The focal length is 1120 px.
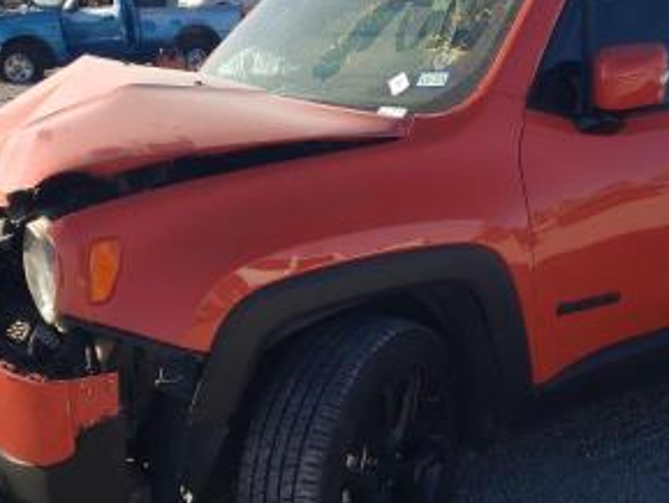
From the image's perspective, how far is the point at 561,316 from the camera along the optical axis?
3345 millimetres

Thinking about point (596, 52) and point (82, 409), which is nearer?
point (82, 409)

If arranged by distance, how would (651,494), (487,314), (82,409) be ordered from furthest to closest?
1. (651,494)
2. (487,314)
3. (82,409)

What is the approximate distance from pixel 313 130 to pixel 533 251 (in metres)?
0.74

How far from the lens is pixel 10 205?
9.12ft

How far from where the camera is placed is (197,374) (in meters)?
2.74

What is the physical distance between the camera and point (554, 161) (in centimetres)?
329

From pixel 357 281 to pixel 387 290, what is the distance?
115 mm

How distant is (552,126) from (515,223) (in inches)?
13.6

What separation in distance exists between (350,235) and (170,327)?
1.76 ft

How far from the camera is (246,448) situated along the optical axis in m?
2.93

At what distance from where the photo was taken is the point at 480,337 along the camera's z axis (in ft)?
10.6

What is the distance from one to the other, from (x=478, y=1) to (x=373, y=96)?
0.47 m

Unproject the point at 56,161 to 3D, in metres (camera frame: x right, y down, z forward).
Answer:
(-0.66, -0.21, 2.74)

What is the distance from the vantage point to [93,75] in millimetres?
3747

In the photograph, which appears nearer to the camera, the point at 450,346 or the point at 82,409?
the point at 82,409

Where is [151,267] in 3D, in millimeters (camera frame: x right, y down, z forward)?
(-426, 39, 2665)

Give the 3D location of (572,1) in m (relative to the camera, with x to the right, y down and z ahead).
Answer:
(0.74, -0.77, 3.46)

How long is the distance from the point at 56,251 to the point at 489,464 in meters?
2.05

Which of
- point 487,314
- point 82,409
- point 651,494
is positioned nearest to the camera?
point 82,409

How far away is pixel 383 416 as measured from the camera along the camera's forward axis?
10.1 ft

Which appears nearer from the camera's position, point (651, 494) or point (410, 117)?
point (410, 117)

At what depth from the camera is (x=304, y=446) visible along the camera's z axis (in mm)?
2863
